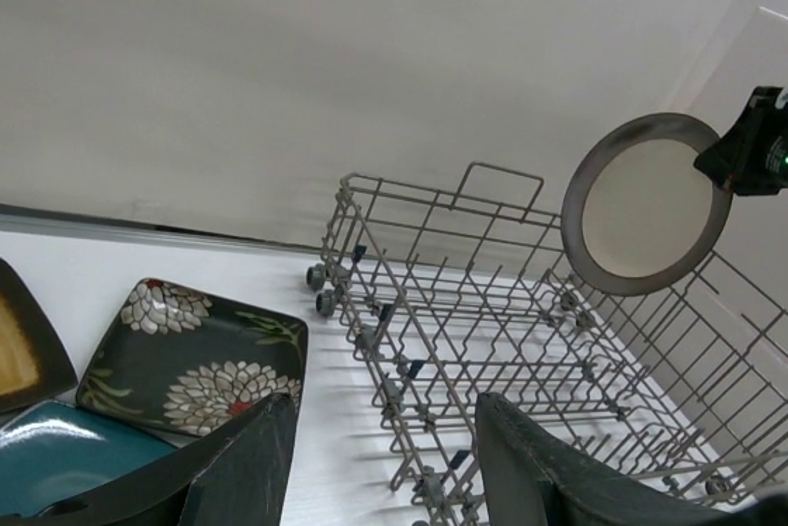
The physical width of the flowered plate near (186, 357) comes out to 0.192 meters.
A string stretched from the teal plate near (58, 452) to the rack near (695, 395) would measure 0.853 meters.
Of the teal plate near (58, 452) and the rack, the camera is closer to the teal plate.
